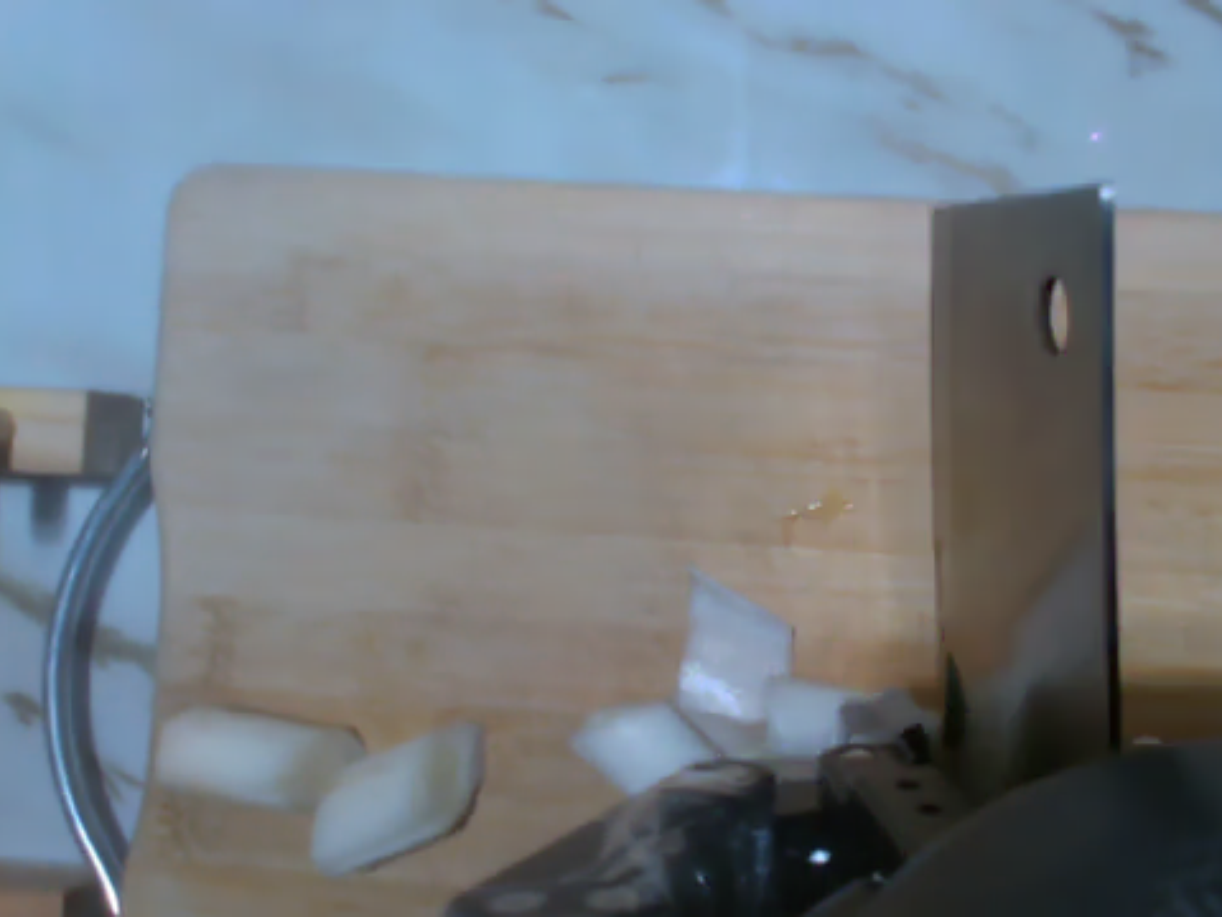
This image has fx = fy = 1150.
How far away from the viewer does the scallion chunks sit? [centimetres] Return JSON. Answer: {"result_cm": 24.2}
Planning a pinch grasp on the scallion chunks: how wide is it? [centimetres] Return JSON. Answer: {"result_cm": 2.2}
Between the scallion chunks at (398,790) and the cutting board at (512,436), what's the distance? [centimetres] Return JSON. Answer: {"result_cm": 7.9}
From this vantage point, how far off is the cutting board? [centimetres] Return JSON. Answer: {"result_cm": 25.9}
